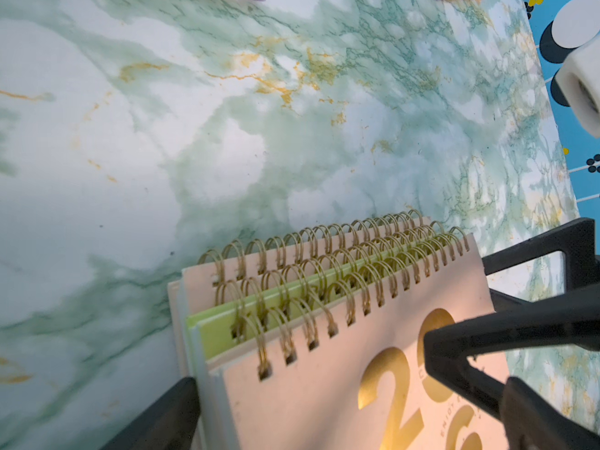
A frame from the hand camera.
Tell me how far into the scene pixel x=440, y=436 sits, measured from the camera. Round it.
I'd say 13cm.
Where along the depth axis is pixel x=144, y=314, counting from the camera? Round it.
It's 11cm away.
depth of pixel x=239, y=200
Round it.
Its depth is about 14cm.
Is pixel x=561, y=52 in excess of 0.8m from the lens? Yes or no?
No
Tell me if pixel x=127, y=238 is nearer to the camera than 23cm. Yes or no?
Yes
